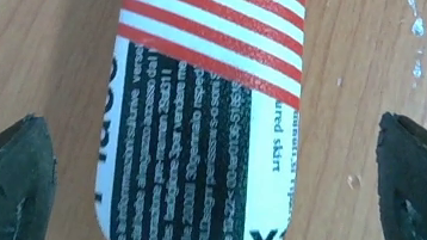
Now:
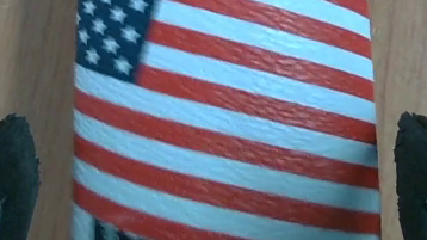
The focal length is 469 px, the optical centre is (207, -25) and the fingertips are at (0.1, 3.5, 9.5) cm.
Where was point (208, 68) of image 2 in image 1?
out of view
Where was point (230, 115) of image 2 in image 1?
out of view
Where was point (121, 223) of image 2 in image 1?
[146, 43]
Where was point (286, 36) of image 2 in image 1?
out of view
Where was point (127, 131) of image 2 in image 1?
out of view
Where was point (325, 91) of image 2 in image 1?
out of view
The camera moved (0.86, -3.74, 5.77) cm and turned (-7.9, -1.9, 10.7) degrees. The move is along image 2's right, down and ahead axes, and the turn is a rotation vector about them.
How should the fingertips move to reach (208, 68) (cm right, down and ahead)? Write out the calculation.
In image 1: out of view, so can't triangulate
Depth ~ 8.0 cm
Right of the camera = (x - centre x) * depth / focal length = (208 - 207) * 8.0 / 469 = 0.0 cm
Down from the camera = (y - centre y) * depth / focal length = (68 - (-25)) * 8.0 / 469 = 1.6 cm
From the fingertips = (right, down, depth) - fingertips = (0.0, 1.6, 8.0) - (0.1, 3.5, 9.5) = (-0.1, -1.9, -1.5) cm
Between the fingers? no
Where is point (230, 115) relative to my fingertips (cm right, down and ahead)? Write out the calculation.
In image 1: out of view, so can't triangulate
Depth ~ 7.9 cm
Right of the camera = (x - centre x) * depth / focal length = (230 - 207) * 7.9 / 469 = 0.4 cm
Down from the camera = (y - centre y) * depth / focal length = (115 - (-25)) * 7.9 / 469 = 2.4 cm
From the fingertips = (right, down, depth) - fingertips = (0.4, 2.4, 7.9) - (0.1, 3.5, 9.5) = (0.3, -1.1, -1.6) cm
Between the fingers? maybe
